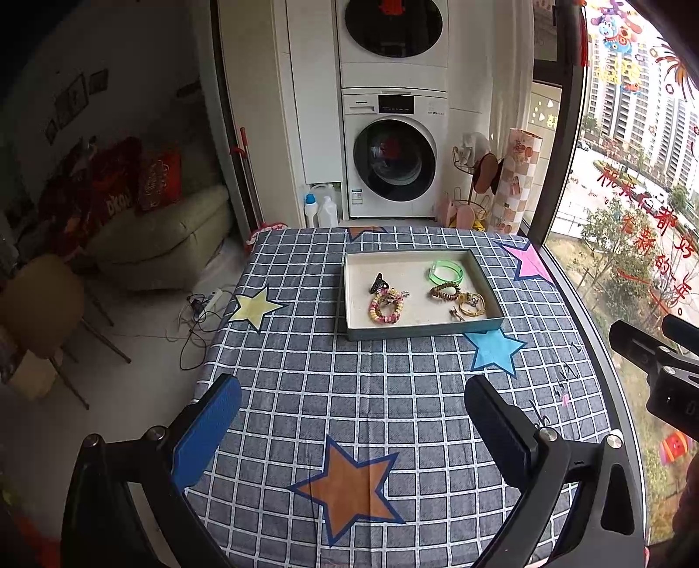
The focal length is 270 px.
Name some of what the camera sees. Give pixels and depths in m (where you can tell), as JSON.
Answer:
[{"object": "chair", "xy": [39, 306]}, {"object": "shallow grey tray", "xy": [362, 334], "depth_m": 0.449}, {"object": "sofa", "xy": [153, 236], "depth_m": 1.011}, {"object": "brown coil hair tie", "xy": [445, 290]}, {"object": "gold bracelet", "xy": [472, 304]}]

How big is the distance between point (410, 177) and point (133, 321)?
72.67 inches

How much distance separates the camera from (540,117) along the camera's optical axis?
38.53 inches

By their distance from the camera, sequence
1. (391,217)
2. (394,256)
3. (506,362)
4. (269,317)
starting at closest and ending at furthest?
(506,362) → (269,317) → (394,256) → (391,217)

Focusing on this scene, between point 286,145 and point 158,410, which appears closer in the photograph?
point 158,410

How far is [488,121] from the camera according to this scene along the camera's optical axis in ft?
3.926

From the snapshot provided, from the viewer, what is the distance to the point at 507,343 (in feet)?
1.436

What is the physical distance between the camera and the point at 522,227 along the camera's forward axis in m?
1.350

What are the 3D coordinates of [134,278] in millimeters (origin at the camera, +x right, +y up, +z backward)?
(-1249, 114, -1174)

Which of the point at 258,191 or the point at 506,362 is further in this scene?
the point at 258,191

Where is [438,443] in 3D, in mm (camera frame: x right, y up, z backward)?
(124, -207, -333)

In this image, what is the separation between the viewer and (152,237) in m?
1.012

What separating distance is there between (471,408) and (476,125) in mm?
1763

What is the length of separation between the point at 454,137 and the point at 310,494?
1.718 m

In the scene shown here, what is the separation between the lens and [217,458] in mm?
320

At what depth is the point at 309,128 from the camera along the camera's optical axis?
4.336 feet

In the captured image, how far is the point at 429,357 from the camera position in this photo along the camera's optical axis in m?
0.433

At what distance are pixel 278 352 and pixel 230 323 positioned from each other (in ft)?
0.436
